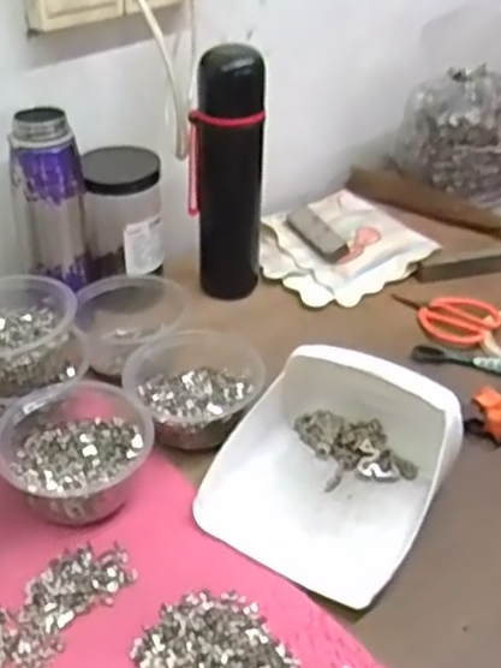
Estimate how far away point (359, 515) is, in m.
0.544
